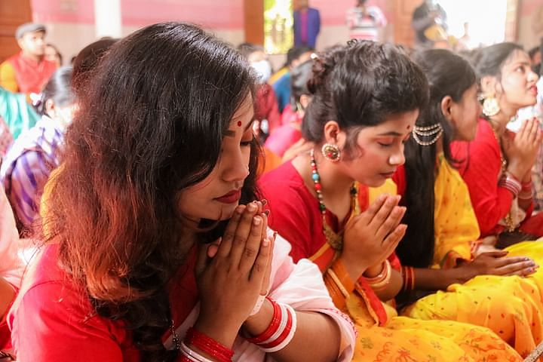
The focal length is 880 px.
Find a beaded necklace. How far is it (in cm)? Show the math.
Location: (326, 228)
Edges: (312, 149), (341, 250)
Apparent size = √((341 - 312)² + (250 - 149)²) = 105 px
Actual size ≈ 17.3 cm
Depth = focal length × actual size / apparent size = 880 × 17.3 / 105 = 145.0 cm
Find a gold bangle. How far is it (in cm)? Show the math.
Location: (342, 275)
Edges: (335, 261), (351, 291)
Apparent size = √((351 - 335)² + (291 - 261)²) = 34 px
Actual size ≈ 5.5 cm
Depth = focal length × actual size / apparent size = 880 × 5.5 / 34 = 142.4 cm
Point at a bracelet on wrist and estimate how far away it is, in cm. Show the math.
Location: (277, 329)
Edges: (264, 351), (290, 306)
Apparent size = √((290 - 264)² + (351 - 306)²) = 52 px
Actual size ≈ 6.6 cm
Depth = focal length × actual size / apparent size = 880 × 6.6 / 52 = 111.7 cm
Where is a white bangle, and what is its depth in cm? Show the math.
Location: (289, 335)
Edges: (275, 351), (295, 311)
Apparent size = √((295 - 275)² + (351 - 311)²) = 45 px
Actual size ≈ 5.7 cm
Depth = focal length × actual size / apparent size = 880 × 5.7 / 45 = 111.5 cm
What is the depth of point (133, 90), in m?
0.998
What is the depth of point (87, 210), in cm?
100.3
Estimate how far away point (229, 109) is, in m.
1.021
